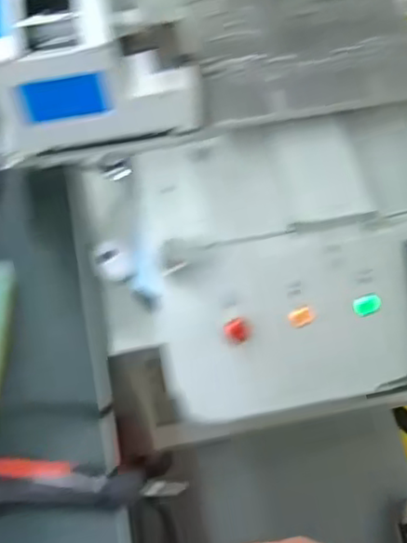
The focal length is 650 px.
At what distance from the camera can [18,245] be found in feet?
2.425

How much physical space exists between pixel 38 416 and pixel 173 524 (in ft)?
2.160

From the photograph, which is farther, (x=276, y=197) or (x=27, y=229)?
(x=27, y=229)

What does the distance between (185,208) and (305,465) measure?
806mm

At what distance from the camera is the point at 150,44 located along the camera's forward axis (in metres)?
0.675

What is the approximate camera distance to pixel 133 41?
67.4cm

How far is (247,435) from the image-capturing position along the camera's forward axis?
131.9 centimetres

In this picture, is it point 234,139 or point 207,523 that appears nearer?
point 234,139

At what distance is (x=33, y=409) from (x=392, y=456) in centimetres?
85.6

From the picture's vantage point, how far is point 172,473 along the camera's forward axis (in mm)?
1308

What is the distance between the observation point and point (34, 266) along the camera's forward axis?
733mm

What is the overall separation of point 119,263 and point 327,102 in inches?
12.38

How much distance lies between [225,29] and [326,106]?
158mm

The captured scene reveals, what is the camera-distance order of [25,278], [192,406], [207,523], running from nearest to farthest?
[192,406] → [25,278] → [207,523]

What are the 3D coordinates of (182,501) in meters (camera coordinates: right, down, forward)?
(-0.041, 0.439, 1.257)

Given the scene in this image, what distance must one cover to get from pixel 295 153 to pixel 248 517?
0.853m

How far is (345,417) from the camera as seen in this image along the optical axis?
1322 mm

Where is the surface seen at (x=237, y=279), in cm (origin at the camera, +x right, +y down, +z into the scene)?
(3.5, 0.8, 65.8)

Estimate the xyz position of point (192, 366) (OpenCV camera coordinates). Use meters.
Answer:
(-0.011, 0.096, 0.658)

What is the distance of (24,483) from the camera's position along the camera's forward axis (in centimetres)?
62.9

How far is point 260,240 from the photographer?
662 mm

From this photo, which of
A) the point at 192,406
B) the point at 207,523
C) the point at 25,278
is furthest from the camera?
the point at 207,523

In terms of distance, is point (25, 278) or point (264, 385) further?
point (25, 278)
